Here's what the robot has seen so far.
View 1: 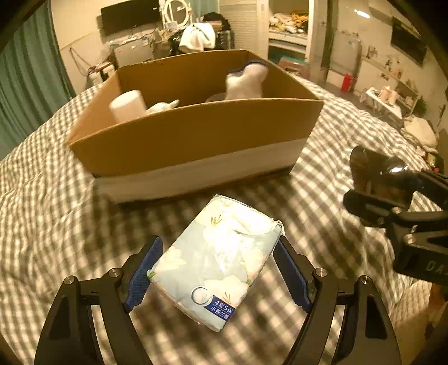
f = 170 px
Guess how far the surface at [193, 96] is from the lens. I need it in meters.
0.256m
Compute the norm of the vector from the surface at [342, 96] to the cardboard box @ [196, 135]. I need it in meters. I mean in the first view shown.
2.913m
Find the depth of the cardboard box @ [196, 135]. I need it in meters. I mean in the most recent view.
0.110m
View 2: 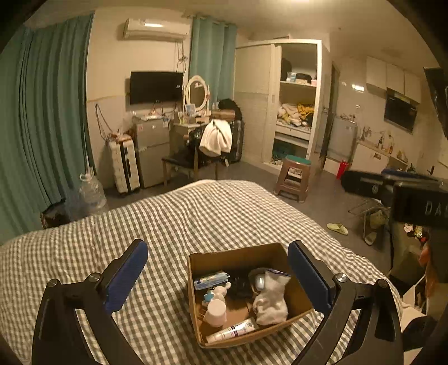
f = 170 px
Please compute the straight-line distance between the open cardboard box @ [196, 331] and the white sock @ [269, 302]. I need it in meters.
0.161m
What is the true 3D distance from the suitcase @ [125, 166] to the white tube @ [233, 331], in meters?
1.816m
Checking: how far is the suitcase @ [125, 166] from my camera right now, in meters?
1.659m
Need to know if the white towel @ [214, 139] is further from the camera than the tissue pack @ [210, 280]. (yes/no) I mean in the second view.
yes
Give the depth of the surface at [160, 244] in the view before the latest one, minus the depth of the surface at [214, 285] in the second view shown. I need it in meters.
-0.229m
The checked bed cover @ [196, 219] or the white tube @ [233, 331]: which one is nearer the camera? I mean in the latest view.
the white tube
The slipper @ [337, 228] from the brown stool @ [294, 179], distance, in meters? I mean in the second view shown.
0.884m
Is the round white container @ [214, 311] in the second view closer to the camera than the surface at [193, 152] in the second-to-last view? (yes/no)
no
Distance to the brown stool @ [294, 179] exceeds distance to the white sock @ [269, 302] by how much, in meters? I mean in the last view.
1.816m
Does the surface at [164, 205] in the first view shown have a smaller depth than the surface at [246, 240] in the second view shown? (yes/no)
yes
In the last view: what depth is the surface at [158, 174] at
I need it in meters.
2.049m
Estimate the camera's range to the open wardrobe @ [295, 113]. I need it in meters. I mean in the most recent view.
2.217m
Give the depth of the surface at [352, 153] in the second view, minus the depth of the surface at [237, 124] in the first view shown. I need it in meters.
2.309m
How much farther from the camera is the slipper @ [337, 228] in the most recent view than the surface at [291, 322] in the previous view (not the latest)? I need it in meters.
1.332m
